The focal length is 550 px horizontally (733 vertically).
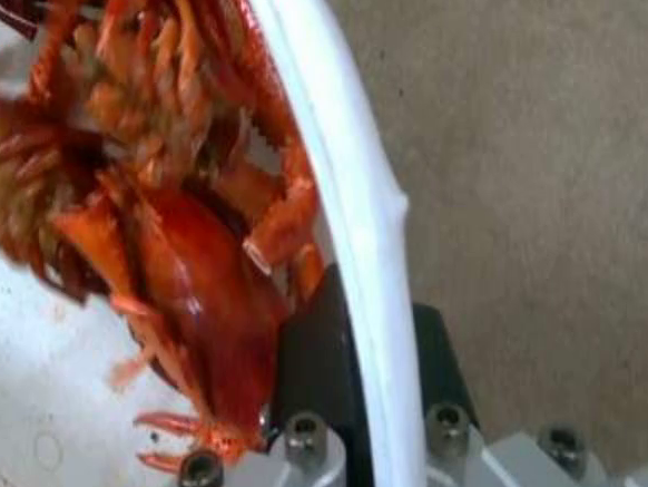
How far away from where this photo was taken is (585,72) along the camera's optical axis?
26.94 inches

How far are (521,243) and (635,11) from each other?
245 millimetres

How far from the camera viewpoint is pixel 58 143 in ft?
0.514

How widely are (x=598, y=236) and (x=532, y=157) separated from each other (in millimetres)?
110

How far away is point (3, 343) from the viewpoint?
193 millimetres

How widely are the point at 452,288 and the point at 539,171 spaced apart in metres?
0.160

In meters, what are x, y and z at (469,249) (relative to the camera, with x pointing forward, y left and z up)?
(0.742, -0.196, -0.006)

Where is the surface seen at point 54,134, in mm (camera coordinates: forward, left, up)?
(156, 79, 24)

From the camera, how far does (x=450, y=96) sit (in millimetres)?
729

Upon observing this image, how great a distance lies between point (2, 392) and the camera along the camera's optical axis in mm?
195

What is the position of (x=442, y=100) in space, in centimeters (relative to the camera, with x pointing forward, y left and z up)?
(73.2, -15.8, 14.2)

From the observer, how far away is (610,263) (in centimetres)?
69.7

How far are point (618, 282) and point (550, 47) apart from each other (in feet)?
0.782

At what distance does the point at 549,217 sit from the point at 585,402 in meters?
0.188

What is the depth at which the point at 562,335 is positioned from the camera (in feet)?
2.362

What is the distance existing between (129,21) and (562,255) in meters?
0.679

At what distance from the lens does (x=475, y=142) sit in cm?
72.6

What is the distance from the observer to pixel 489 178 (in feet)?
2.384
